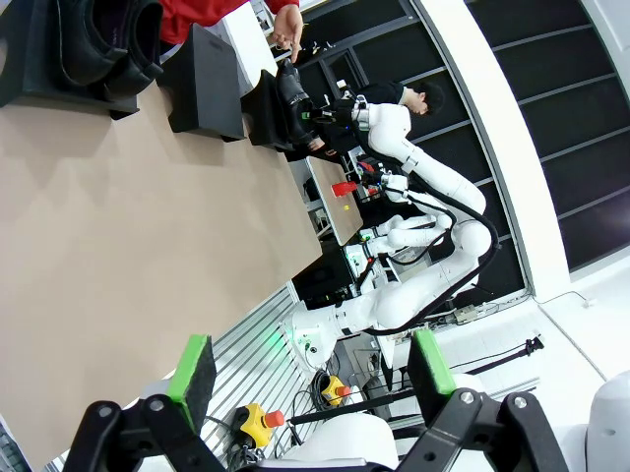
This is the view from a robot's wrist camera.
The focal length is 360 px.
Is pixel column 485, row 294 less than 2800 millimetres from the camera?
no

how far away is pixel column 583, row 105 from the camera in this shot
359.1 centimetres

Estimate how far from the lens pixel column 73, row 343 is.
32.4 centimetres

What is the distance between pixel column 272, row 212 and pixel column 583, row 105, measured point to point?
487.6 centimetres

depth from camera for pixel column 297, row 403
101.0 centimetres

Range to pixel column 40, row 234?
32.5 centimetres

